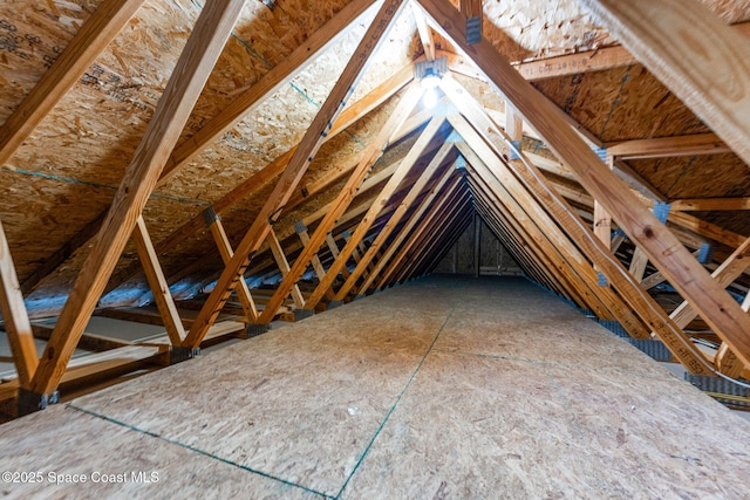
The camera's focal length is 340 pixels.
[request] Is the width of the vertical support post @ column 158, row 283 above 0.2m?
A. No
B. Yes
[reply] A.
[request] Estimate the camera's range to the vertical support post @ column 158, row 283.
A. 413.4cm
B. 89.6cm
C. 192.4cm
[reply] C.
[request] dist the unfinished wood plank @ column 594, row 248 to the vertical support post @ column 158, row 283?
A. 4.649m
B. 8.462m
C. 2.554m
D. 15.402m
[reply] C.
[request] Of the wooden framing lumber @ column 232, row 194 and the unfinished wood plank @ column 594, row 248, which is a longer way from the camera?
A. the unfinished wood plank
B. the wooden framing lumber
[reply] B.
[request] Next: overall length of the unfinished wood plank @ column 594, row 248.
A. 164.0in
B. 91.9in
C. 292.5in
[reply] B.
